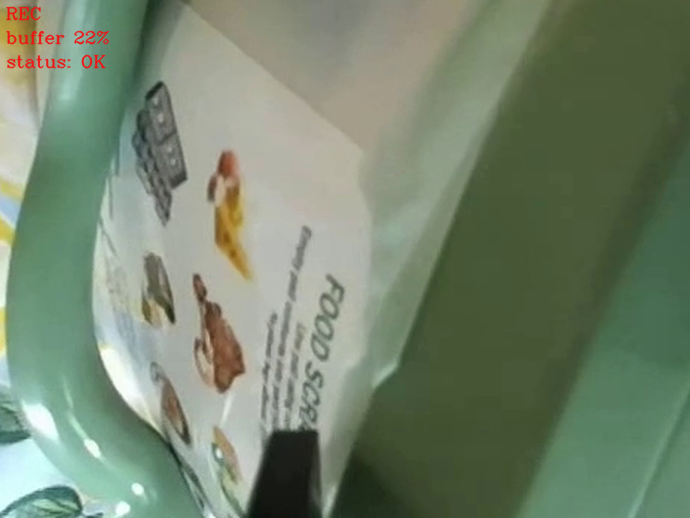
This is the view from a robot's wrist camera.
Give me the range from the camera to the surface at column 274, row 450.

Roughly 0.146m from the viewpoint.

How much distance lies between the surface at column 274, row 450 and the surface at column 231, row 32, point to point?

Best guess: 0.076m.

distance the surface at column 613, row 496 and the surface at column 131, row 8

Just about 0.124m.

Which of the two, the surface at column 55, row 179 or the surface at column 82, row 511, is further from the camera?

The surface at column 82, row 511.

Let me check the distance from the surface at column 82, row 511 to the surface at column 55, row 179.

They're about 0.211m apart.

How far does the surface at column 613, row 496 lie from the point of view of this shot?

0.135m from the camera.

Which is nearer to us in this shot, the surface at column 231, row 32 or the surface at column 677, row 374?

The surface at column 677, row 374, by the look of it.

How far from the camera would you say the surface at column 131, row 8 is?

Somewhere near 0.203m.

